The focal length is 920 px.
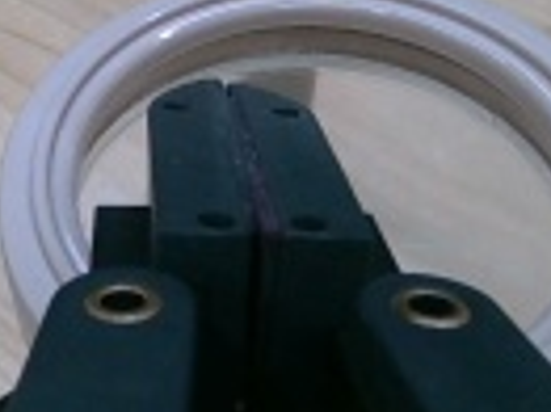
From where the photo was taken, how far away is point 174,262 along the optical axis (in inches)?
3.14

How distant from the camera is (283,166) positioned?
0.09 metres

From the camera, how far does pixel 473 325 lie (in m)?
0.07

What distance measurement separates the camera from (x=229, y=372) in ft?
0.27

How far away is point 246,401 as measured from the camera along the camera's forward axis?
85mm

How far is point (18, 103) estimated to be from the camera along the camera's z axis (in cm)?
25.0

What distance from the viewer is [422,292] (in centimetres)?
7.6

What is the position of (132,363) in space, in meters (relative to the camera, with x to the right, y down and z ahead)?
(-0.010, 0.011, 0.064)

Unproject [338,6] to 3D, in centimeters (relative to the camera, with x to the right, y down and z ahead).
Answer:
(0.9, -2.9, 13.3)

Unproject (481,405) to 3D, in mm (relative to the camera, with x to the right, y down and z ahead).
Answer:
(13, 13, 64)

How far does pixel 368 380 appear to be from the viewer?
7.1cm

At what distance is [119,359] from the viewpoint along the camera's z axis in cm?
6.4
